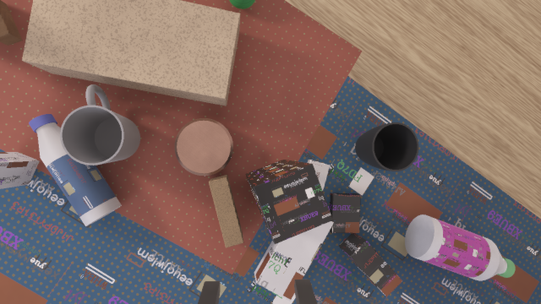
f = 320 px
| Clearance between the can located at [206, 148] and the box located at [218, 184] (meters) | 0.007 |
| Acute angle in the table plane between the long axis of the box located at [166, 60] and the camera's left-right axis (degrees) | 10 |
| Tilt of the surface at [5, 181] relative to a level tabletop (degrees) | 90 |
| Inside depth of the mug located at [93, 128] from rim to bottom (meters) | 0.083 |
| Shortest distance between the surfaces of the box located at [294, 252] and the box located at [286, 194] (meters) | 0.006 |
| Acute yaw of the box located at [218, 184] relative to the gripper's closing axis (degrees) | 76 |
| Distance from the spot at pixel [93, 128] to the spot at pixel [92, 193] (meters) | 0.099 |
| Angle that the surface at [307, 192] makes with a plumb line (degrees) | 90 |
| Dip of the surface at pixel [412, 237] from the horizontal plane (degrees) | 90 |
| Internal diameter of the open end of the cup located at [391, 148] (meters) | 0.064 |
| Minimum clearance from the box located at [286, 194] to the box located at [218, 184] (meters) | 0.028 |
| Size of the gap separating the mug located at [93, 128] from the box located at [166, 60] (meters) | 0.011 |
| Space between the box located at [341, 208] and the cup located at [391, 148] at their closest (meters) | 0.050 |
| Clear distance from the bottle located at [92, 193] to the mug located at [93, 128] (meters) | 0.005 |
